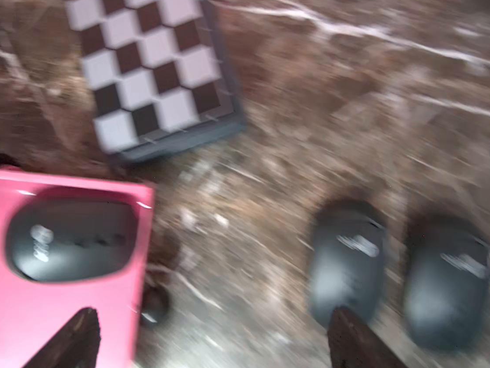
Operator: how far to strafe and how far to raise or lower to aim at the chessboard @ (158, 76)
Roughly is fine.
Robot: 47 mm left / 30 mm up
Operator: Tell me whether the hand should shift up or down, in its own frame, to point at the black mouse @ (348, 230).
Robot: down
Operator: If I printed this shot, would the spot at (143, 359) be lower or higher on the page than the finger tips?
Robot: lower
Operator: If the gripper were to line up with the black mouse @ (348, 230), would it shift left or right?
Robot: right
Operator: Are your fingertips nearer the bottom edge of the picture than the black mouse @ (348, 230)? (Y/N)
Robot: Y
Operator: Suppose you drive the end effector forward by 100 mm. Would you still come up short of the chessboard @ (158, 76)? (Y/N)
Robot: Y
